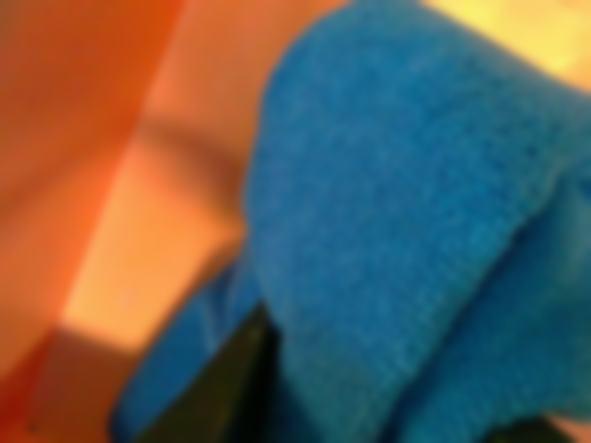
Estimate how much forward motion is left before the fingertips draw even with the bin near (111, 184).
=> Roughly 3.5 inches ahead of the tips.
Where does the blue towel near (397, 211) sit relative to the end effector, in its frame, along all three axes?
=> It's 0.4 inches to the right, 1.6 inches up and 0.8 inches back.
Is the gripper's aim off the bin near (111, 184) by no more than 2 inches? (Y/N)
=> N.
